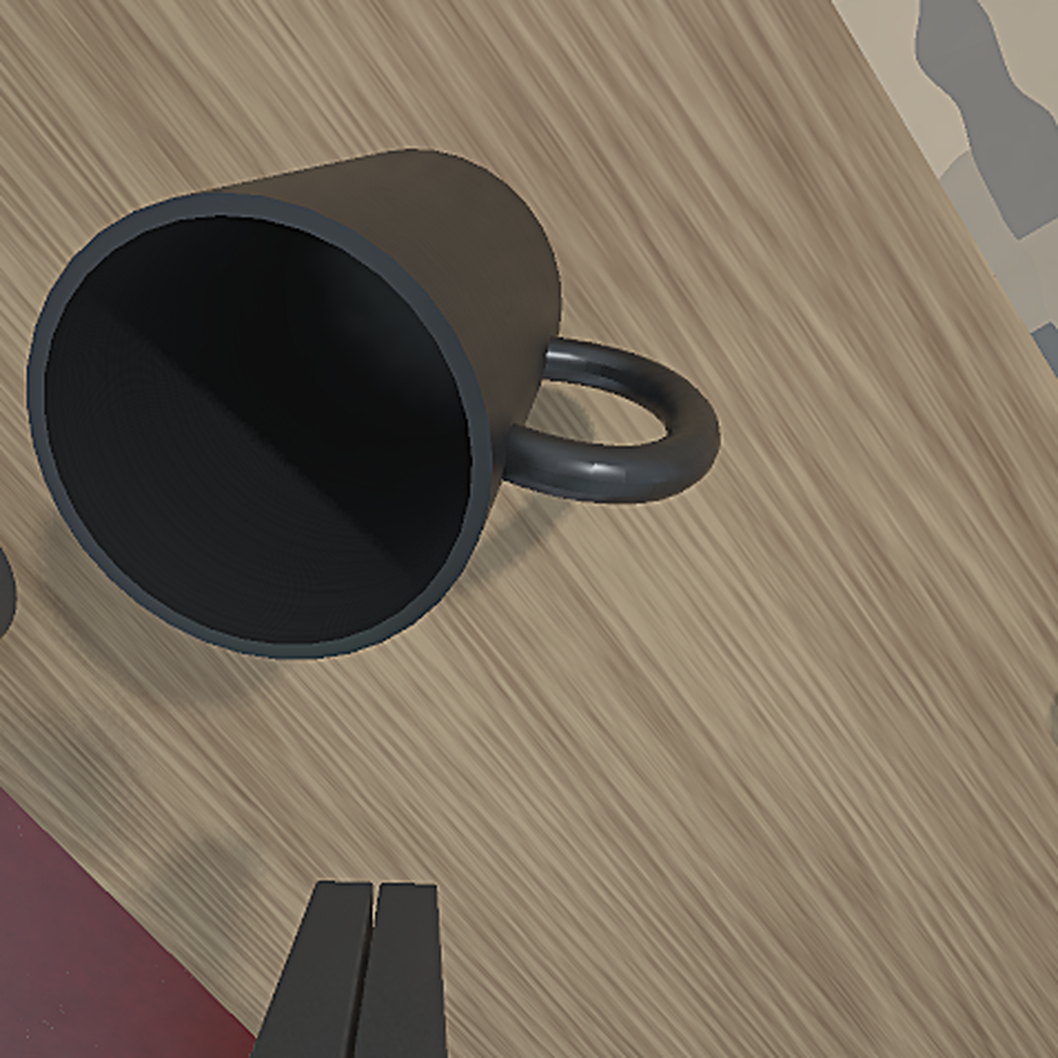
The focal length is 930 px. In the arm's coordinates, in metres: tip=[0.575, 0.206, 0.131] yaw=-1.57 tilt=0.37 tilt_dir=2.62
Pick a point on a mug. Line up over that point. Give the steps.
Mug: at (324, 398)
Going straight down, the gripper lands at: (500, 557)
Gap right in the picture ≈ -0.048 m
Gap up in the picture ≈ 0.045 m
Picture right, in the arm's axes = (cos(yaw), sin(yaw)) = (cos(-1.57), sin(-1.57)) = (0.001, -1.000)
Picture up, in the arm's axes = (-sin(yaw), cos(yaw)) = (1.000, 0.001)
Move = gap right × picture right + gap up × picture up = -0.048 × (0.001, -1.000) + 0.045 × (1.000, 0.001) = (0.045, 0.048) m
New position = tip + move = (0.575, 0.206) + (0.045, 0.048) = (0.620, 0.254) m
Length of the move = √(0.045² + 0.048²) = 0.066 m
Lined up already (within 0.02 m)? 0.066 ≥ 0.02, so no
